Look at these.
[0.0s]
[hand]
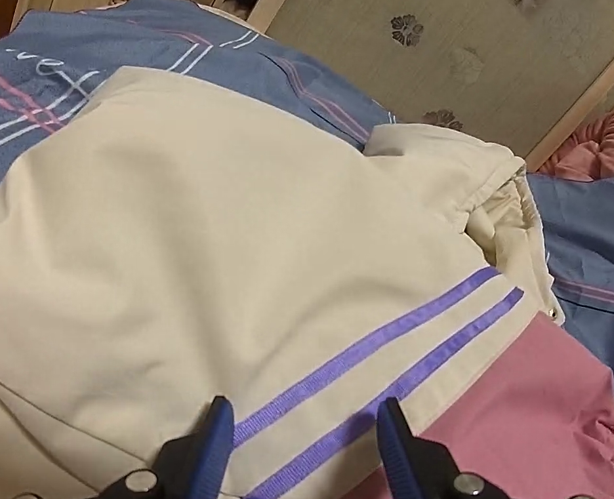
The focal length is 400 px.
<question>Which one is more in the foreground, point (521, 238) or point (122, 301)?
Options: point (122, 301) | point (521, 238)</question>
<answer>point (122, 301)</answer>
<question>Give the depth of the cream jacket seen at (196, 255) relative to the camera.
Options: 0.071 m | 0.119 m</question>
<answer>0.119 m</answer>
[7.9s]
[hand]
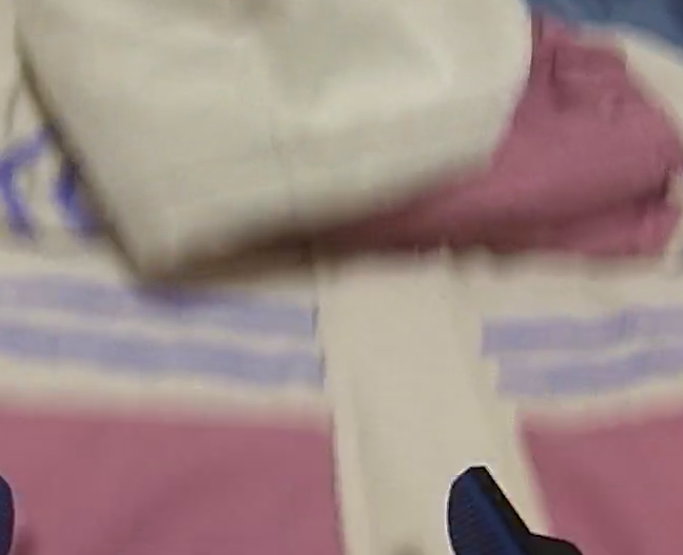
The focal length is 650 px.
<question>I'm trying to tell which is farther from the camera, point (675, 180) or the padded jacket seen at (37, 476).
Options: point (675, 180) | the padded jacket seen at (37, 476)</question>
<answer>point (675, 180)</answer>
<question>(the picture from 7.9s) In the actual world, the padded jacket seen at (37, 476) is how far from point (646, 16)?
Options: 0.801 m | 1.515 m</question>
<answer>0.801 m</answer>
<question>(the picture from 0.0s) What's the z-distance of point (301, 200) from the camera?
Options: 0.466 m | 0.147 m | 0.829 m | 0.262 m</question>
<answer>0.147 m</answer>
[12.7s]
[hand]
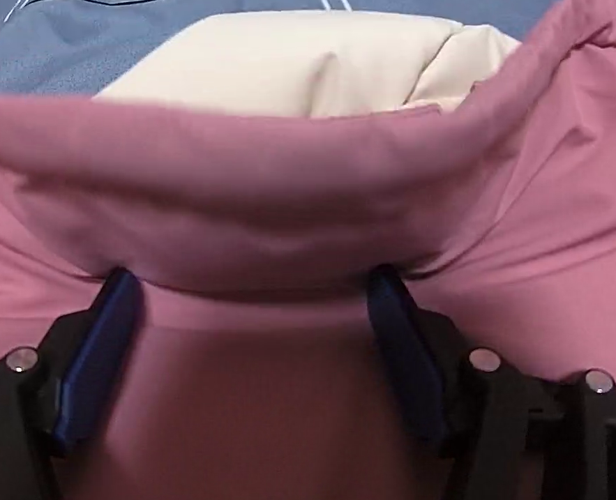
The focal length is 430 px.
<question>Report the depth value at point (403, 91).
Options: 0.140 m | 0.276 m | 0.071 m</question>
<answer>0.140 m</answer>
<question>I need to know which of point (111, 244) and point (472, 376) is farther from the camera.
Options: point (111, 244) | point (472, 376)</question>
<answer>point (111, 244)</answer>
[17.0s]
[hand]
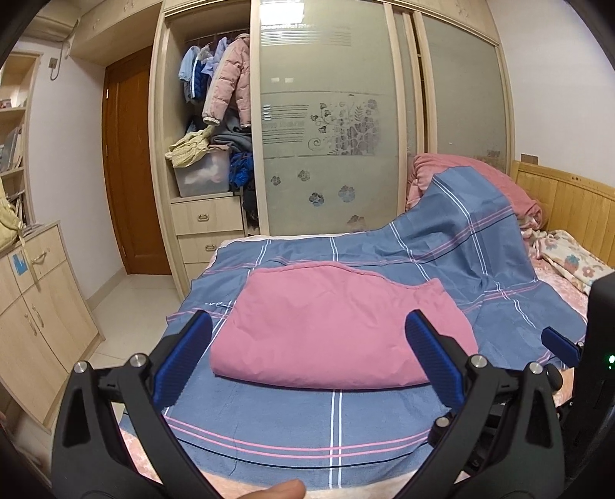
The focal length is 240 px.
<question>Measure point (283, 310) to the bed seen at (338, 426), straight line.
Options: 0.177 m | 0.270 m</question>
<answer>0.270 m</answer>
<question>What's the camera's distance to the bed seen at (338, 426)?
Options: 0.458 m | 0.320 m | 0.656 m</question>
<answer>0.320 m</answer>
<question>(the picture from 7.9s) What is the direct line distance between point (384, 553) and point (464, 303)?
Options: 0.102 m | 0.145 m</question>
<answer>0.102 m</answer>
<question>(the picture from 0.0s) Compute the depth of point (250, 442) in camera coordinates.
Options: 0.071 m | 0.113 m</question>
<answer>0.113 m</answer>
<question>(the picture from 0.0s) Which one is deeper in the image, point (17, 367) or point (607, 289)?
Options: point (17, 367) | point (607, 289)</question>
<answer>point (607, 289)</answer>
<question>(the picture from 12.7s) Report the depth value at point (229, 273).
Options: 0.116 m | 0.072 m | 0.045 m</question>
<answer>0.116 m</answer>
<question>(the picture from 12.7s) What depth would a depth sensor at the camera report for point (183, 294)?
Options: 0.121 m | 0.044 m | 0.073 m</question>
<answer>0.121 m</answer>
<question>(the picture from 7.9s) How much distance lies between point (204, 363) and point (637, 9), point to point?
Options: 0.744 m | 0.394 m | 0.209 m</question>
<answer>0.744 m</answer>
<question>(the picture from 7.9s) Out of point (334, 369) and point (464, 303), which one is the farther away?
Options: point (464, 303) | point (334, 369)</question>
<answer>point (464, 303)</answer>
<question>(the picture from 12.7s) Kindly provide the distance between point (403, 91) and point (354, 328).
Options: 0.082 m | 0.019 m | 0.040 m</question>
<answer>0.082 m</answer>
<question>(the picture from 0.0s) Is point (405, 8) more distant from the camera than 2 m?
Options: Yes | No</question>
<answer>No</answer>
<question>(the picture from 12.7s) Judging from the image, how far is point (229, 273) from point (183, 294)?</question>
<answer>0.016 m</answer>
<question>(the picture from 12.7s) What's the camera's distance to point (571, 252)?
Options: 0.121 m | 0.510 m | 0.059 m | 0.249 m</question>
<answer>0.121 m</answer>
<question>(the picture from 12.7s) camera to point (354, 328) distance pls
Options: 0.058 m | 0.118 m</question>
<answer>0.118 m</answer>
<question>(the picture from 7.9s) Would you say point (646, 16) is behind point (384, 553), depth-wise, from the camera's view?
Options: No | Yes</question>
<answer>Yes</answer>
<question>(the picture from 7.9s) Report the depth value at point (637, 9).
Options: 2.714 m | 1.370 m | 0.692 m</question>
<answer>0.692 m</answer>
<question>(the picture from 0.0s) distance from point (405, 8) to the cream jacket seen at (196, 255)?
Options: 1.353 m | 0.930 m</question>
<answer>0.930 m</answer>
